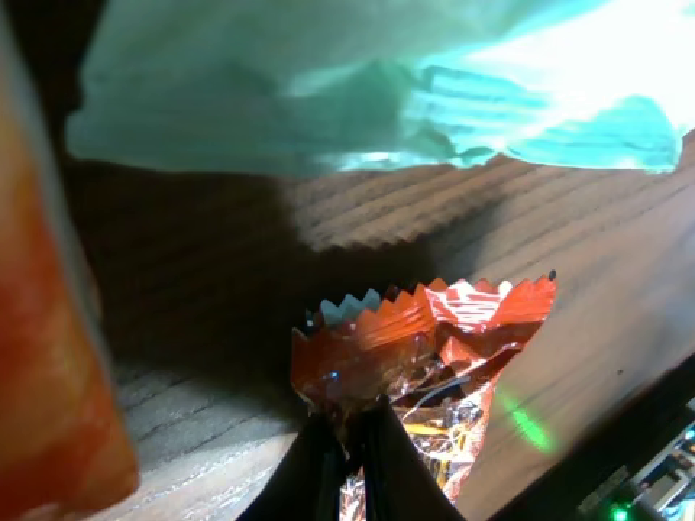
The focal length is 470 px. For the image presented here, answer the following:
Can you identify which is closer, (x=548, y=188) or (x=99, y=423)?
(x=99, y=423)

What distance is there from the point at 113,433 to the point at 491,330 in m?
0.065

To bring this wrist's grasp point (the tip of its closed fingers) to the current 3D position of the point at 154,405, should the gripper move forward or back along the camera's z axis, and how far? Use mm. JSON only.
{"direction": "back", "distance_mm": 26}

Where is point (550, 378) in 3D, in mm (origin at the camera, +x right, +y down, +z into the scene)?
(76, 44, 176)

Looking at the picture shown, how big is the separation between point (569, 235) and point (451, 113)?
0.228 feet

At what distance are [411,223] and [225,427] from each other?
4.8cm

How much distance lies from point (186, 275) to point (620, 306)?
0.546 ft

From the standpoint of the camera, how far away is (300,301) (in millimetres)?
75

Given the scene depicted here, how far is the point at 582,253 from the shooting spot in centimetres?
12.7

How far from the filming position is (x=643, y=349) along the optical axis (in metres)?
0.241

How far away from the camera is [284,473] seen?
66mm

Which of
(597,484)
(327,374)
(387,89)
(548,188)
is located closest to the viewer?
(387,89)

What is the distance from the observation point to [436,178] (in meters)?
0.076

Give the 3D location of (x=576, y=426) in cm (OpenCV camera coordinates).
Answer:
(12.5, 9.0, 25.4)

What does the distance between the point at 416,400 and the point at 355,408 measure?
0.040 feet

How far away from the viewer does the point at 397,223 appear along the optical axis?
7.7cm

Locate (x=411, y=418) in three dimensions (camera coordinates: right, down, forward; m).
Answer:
(0.012, 0.029, 0.086)

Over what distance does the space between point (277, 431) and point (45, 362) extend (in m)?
0.050

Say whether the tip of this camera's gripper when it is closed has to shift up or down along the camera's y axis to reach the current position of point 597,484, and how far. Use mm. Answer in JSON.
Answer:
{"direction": "down", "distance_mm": 102}

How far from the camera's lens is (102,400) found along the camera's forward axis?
0.204 feet

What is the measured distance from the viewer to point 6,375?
5.0cm

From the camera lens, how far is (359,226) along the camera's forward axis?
7.2 centimetres

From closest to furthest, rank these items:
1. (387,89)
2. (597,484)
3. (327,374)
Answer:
(387,89) < (327,374) < (597,484)

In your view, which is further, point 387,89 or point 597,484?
point 597,484

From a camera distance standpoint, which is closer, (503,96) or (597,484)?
(503,96)

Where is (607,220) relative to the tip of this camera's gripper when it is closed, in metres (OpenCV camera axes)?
(0.070, -0.044, 0.028)

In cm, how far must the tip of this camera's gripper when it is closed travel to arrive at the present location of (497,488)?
17.5
